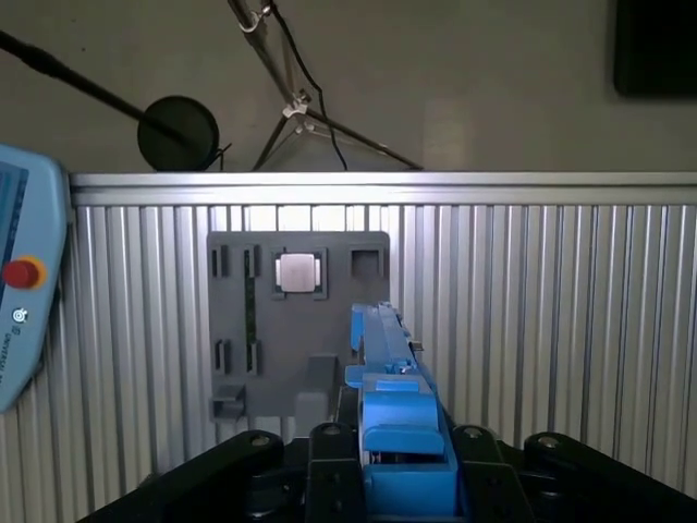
Prompt: Please tell me the depth of the surface at (298, 406) as seen from the camera. In cm, please.
Response: Its depth is about 35.9 cm.

Prompt: Depth estimate for the surface at (546, 147), please. In cm, please.
Response: Approximately 127.3 cm.

Prompt: Tell me: the surface at (658, 149) or the surface at (28, 405), which is nearer the camera?
Response: The surface at (28, 405), I think.

Prompt: Which of the two, the surface at (389, 65) or the surface at (251, 290), is further from the camera?
Response: The surface at (389, 65) is the more distant one.

Prompt: Under 80 cm from the camera, the surface at (133, 191)?
Response: Yes

